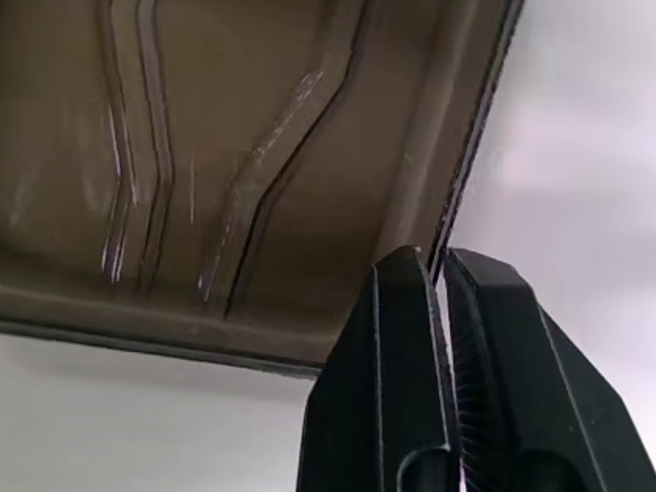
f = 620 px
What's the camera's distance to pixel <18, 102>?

From the lens, pixel <18, 102> is about 9.6 cm away.

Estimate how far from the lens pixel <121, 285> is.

The camera is separated from pixel <121, 285> by 10.4 cm.

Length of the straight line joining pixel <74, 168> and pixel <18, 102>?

Measured point to point, pixel <74, 168> and pixel <18, 102> are 1.3 cm apart.

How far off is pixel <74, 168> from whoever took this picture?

Pixel <74, 168> sits 10.0 cm from the camera.

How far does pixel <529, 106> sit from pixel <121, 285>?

Pixel <529, 106> lies at a distance from pixel <121, 285> of about 7.9 cm.

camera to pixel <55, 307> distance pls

Pixel <55, 307> has a depth from the camera of 9.9 cm.

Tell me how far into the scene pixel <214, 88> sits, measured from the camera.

Measured from the camera, pixel <214, 88> is 10.1 cm away.

